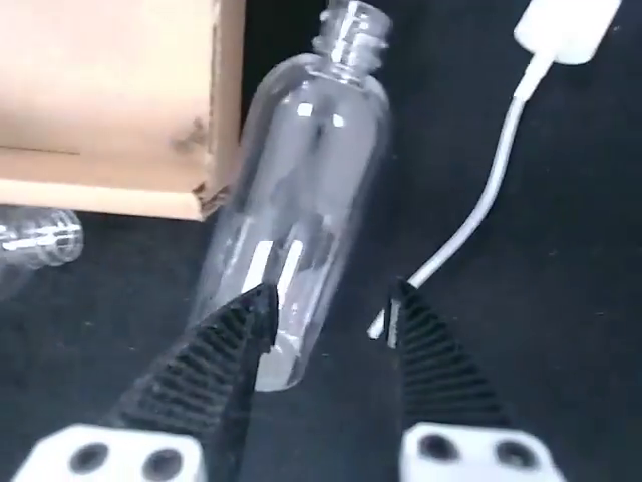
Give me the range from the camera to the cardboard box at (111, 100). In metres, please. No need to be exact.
around 0.15 m

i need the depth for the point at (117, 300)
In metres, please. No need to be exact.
around 0.17 m

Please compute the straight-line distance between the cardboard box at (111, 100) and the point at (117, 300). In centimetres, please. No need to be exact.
around 7 cm

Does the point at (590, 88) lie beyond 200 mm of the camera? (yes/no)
no

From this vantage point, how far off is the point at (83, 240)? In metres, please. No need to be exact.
around 0.16 m

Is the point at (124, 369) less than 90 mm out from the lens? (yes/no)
no

